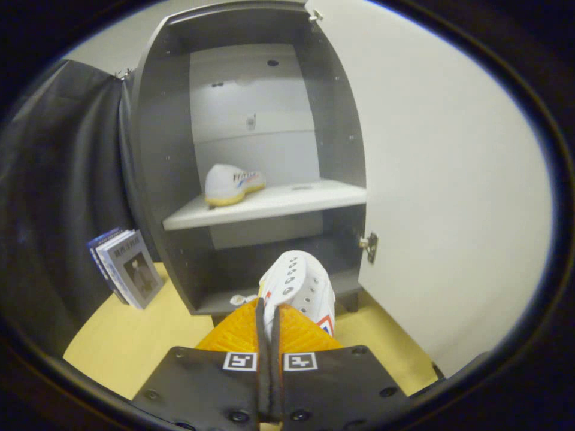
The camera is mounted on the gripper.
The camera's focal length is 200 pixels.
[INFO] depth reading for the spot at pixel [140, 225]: 29 inches
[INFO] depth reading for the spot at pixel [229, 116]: 18 inches
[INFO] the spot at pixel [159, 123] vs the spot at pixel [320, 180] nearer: The spot at pixel [159, 123]
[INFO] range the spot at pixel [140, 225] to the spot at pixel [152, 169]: 28 inches
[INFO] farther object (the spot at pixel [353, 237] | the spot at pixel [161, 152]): The spot at pixel [353, 237]
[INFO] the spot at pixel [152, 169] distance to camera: 9 inches
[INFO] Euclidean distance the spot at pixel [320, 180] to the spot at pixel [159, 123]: 16 inches
